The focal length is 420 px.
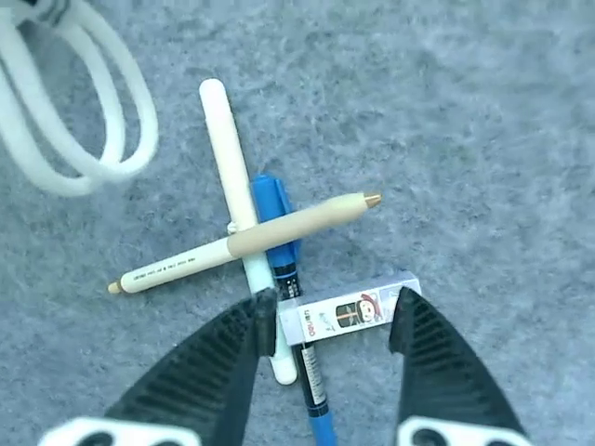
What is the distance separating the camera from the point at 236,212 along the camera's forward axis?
0.188m

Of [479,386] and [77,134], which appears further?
[77,134]

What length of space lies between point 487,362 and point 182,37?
19.9 cm

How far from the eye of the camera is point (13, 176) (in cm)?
21.9

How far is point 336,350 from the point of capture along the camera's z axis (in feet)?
0.651

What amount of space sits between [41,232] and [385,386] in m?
0.191

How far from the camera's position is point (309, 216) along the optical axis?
16.3cm

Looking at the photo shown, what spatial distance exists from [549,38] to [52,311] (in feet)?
0.878

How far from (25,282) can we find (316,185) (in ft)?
0.555

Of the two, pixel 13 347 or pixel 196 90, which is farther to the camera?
pixel 13 347

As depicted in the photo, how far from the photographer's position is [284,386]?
0.208 m

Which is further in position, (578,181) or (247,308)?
(578,181)

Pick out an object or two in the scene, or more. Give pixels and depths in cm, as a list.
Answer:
- eraser box [358,313]: 17.3 cm

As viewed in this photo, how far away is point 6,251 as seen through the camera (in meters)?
0.227

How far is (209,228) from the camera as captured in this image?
20.1cm

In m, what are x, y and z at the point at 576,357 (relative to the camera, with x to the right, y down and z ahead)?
(0.115, 0.057, 0.179)

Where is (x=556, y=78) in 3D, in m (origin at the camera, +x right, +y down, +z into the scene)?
(0.096, -0.056, 0.162)

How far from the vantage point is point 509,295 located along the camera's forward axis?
0.589 feet
